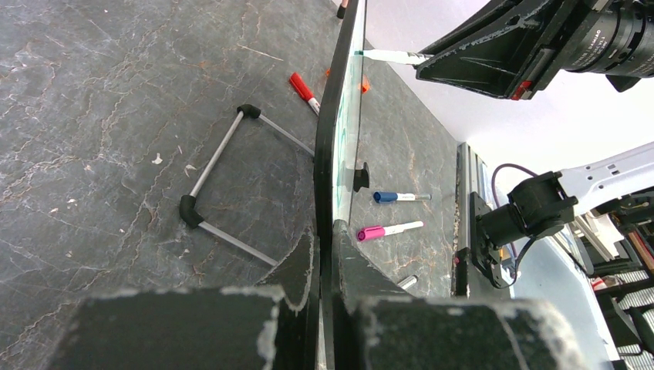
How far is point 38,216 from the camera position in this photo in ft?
0.619

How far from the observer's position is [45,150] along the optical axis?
208 mm

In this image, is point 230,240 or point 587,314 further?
point 587,314

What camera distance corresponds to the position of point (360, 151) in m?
0.468

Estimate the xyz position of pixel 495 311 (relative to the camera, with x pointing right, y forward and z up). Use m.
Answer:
(0.016, 0.032, -0.012)

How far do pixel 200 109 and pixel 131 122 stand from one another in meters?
0.067

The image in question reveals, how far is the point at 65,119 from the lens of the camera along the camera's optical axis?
0.225 meters

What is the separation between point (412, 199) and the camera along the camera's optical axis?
1.601 feet

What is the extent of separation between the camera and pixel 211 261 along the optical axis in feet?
0.799

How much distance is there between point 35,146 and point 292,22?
417 millimetres

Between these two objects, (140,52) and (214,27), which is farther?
(214,27)

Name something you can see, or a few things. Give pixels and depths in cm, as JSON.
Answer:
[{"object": "whiteboard", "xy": [330, 139], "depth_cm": 10.7}]

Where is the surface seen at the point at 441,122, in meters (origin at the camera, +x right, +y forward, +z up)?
(0.262, 0.805, 0.153)

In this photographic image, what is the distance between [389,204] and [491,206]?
1.210 feet

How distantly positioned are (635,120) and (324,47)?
0.668 meters

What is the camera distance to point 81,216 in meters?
0.203

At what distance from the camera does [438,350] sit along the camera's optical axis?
0.099ft

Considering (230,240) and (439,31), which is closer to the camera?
(230,240)
